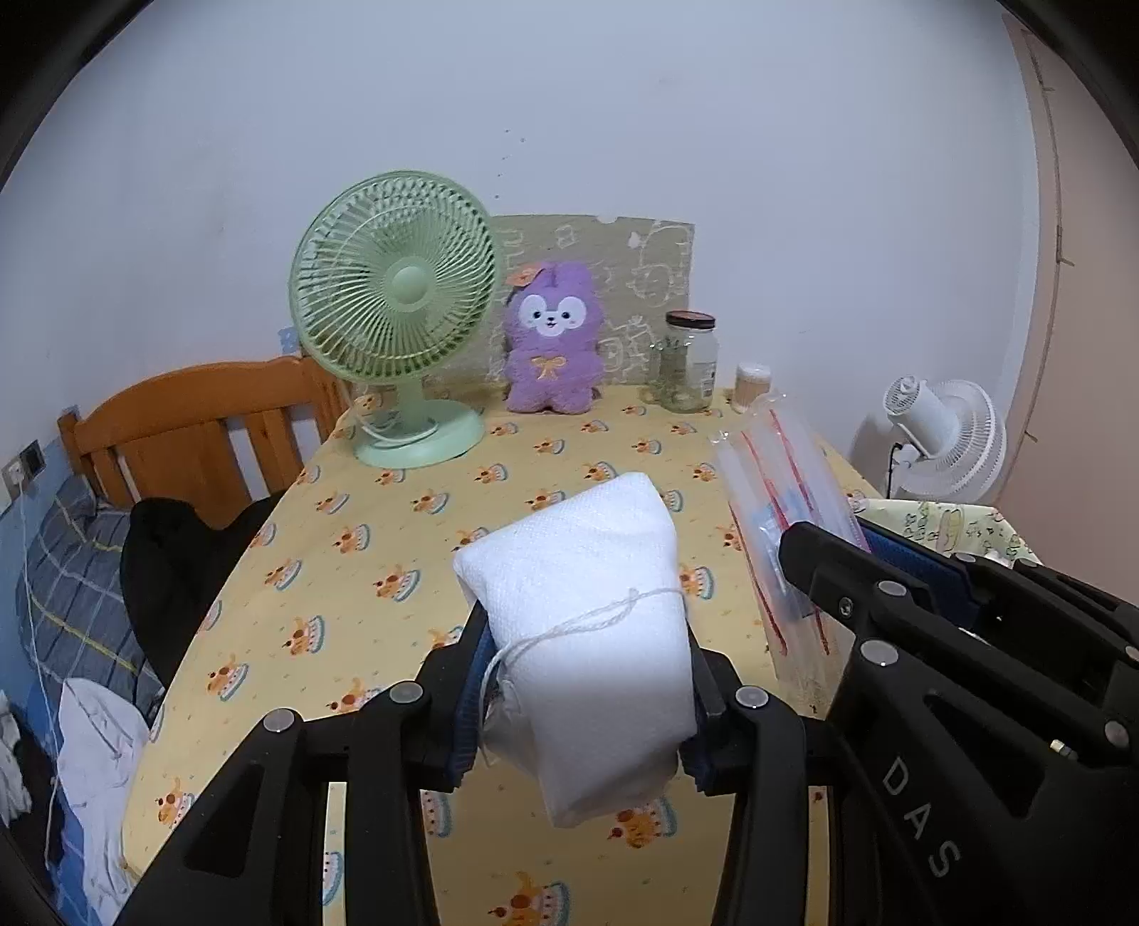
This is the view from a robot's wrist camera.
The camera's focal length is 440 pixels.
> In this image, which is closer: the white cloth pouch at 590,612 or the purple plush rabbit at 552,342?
white cloth pouch
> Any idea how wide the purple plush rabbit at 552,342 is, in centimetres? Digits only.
12.7
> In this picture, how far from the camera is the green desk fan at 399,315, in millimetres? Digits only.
354
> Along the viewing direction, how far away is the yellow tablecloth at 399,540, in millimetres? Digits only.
374
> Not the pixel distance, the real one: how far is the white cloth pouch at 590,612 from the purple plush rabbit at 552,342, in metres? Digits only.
0.524
